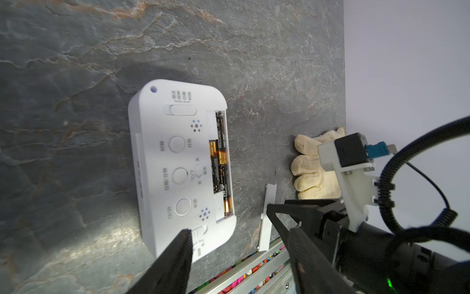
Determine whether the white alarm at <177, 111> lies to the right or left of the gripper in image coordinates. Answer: Left.
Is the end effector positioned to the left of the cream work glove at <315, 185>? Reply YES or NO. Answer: YES.
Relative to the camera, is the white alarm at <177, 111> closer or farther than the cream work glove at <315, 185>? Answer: Closer.
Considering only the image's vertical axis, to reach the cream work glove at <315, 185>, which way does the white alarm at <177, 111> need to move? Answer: Down.
